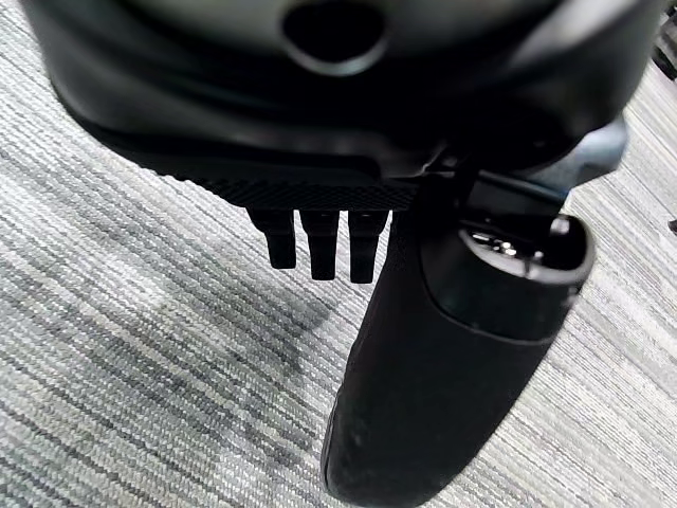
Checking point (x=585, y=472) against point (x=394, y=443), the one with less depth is point (x=394, y=443).
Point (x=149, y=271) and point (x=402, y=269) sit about sixteen centimetres from each other.
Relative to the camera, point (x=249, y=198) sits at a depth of eight centimetres.
